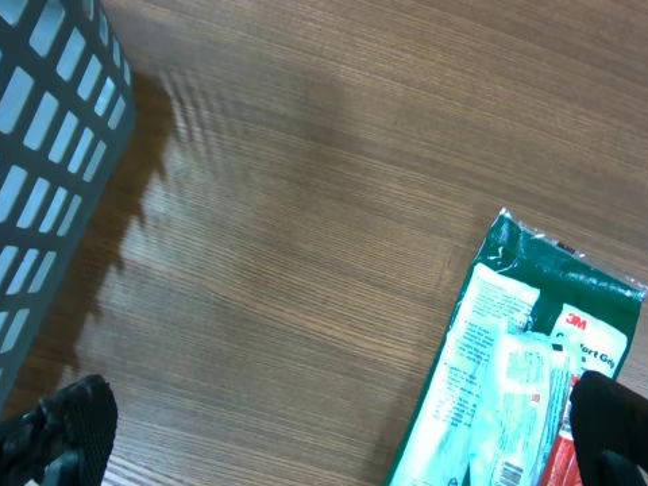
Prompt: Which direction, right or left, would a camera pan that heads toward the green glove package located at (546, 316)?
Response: Right.

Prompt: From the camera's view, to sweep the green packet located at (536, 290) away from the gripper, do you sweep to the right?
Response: Yes.

